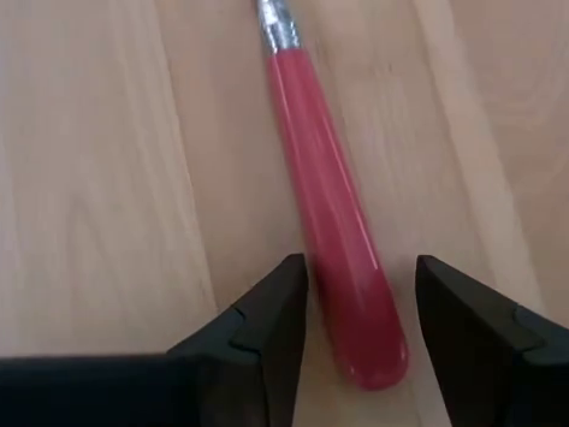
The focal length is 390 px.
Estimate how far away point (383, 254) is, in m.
0.11
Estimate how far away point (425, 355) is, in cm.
10.9
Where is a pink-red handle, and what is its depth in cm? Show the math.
Location: (356, 294)
Endpoints: (284, 51), (381, 387)
Size in the image = sqrt((381 - 284)^2 + (387 - 51)^2) = 350 px
Actual size ≈ 9.7 cm
Depth = focal length * actual size / size in the image = 390 * 9.7 / 350 = 10.8 cm
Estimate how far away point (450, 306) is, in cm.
8.1
